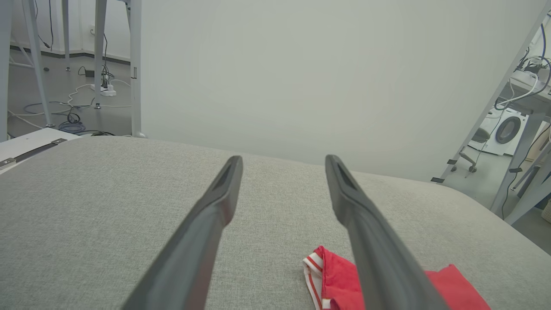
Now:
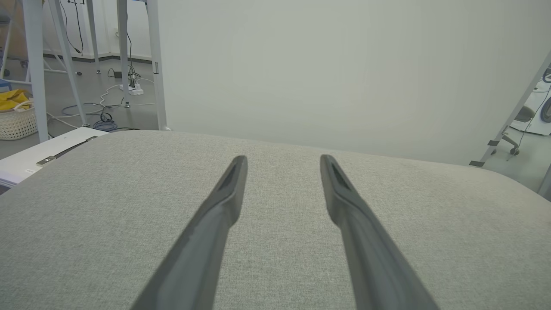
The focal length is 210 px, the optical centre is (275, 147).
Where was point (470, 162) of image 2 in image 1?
[431, 179]
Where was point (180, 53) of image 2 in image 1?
[161, 60]
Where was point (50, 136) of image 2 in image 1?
[9, 136]
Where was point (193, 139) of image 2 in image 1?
[170, 148]
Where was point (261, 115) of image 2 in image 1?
[240, 126]
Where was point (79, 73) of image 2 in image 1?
[46, 69]
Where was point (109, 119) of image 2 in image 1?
[77, 120]
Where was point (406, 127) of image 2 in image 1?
[375, 144]
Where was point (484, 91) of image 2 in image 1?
[443, 115]
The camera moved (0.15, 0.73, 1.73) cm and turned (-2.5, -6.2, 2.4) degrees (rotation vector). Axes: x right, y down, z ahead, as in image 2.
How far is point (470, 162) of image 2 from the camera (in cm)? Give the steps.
Same point in image 1: (431, 179)
Lens distortion: too large to triangulate
Depth ≈ 79.1 cm
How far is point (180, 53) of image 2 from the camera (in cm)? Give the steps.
Same point in image 1: (161, 60)
Lens distortion: small
Corrected for the turn = (161, 60) rotated by (2.5, 6.2, -2.4) degrees = (184, 58)
Disparity in y = 58 - 53 = 5 px, too small to triangulate
Depth ≈ 62.0 cm
